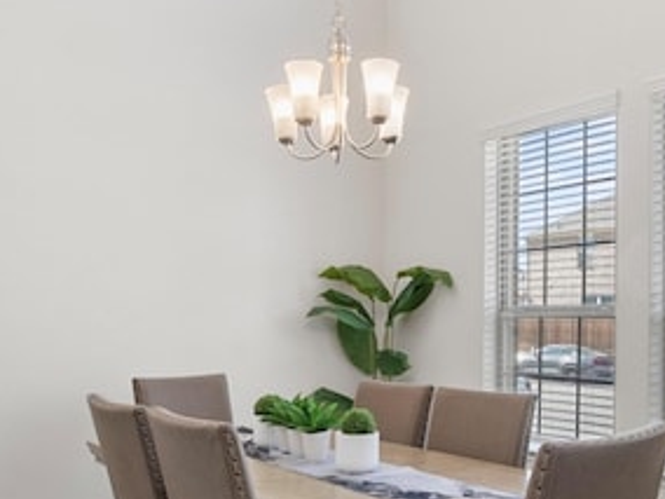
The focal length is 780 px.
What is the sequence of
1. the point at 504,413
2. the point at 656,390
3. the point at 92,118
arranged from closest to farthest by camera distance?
1. the point at 504,413
2. the point at 656,390
3. the point at 92,118

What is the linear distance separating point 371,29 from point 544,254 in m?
2.03

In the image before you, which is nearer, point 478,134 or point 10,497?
point 10,497

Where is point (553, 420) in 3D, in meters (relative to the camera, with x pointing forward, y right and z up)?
(4.12, 1.21, -0.93)

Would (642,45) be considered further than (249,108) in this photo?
No

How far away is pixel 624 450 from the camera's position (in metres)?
1.74

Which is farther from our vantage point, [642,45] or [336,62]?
[642,45]

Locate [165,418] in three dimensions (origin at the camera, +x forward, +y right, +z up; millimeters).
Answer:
(2220, -471, -482)

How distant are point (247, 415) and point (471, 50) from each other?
2520 mm

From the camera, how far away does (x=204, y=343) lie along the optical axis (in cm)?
445

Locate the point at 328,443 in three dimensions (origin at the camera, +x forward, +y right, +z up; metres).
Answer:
(2.88, -0.01, -0.73)

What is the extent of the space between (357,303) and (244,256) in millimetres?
763

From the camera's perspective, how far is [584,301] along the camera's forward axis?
3974mm

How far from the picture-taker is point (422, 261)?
194 inches

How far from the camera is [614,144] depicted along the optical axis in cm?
384

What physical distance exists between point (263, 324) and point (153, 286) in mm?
710

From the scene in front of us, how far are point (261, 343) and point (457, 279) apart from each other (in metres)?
1.24

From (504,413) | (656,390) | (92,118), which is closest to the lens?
(504,413)

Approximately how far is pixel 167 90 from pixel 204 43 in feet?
1.24

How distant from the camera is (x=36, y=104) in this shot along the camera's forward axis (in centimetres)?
406

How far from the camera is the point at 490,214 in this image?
4528mm

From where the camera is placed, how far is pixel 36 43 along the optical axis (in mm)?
4100

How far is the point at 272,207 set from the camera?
4.78m
